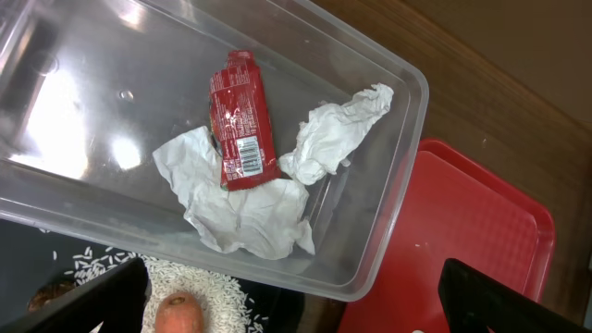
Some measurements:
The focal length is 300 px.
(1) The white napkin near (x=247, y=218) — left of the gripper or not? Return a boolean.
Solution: true
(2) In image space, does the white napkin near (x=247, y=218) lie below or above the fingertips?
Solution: above
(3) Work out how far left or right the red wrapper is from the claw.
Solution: left: 5cm
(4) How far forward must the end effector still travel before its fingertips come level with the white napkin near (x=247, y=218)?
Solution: 14cm
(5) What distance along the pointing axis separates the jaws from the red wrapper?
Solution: 17cm
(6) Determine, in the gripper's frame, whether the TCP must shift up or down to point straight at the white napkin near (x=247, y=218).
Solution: down
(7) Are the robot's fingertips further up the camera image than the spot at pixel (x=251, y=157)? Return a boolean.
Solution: false
